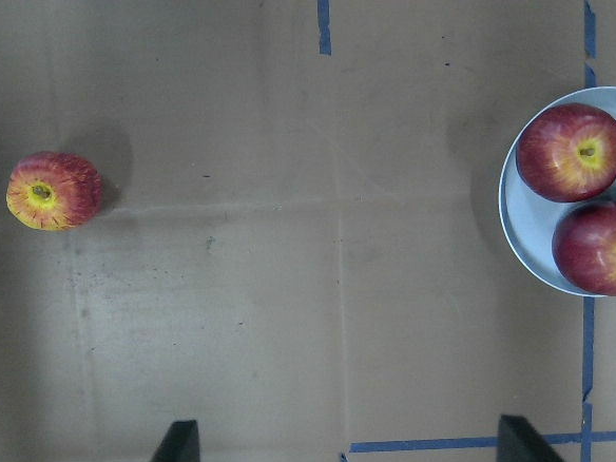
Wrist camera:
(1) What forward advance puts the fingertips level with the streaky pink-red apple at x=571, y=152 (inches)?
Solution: 8.9
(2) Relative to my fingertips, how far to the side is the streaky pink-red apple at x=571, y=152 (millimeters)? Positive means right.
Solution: 185
